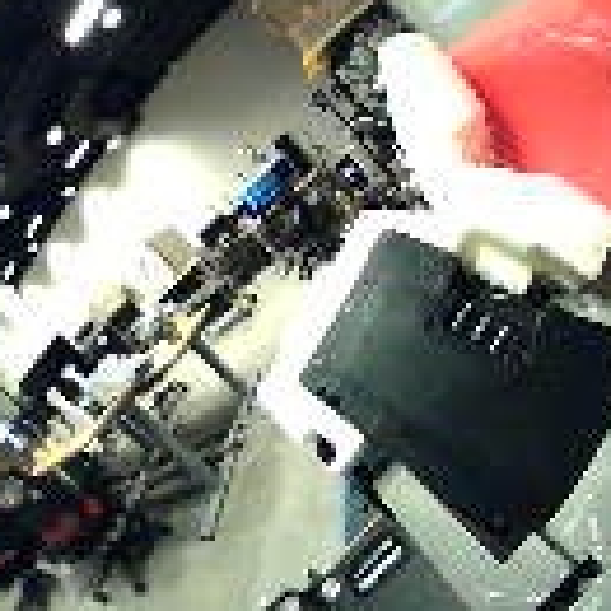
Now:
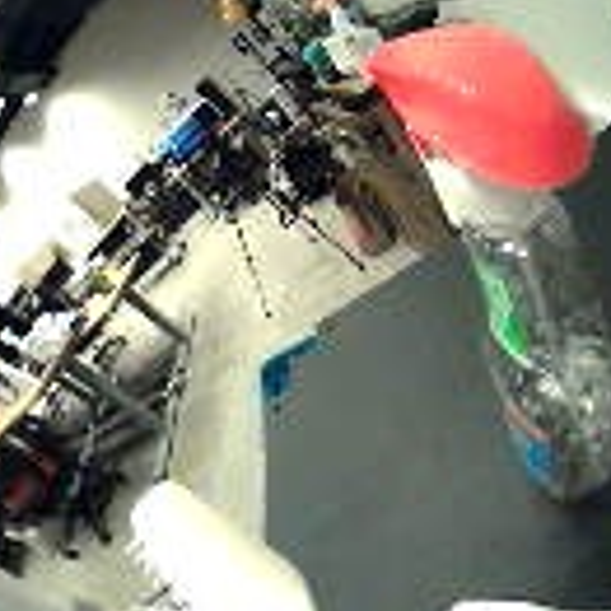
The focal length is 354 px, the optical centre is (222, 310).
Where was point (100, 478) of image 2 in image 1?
[143, 526]
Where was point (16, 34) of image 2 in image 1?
[102, 80]
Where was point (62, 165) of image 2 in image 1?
[140, 210]
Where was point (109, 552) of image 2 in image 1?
[142, 602]
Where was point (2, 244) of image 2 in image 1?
[76, 280]
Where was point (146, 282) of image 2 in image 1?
[214, 332]
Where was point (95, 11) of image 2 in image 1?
[179, 62]
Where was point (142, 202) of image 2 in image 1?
[215, 252]
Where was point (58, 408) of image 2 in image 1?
[111, 448]
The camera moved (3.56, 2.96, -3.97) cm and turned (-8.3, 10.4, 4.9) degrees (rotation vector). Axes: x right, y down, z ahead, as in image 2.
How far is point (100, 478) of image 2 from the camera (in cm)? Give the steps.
In image 1: (143, 526)
Lens distortion: too large to triangulate
Depth ≈ 218.1 cm
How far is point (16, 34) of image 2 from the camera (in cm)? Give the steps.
In image 1: (102, 80)
Lens distortion: too large to triangulate
Depth ≈ 350.3 cm
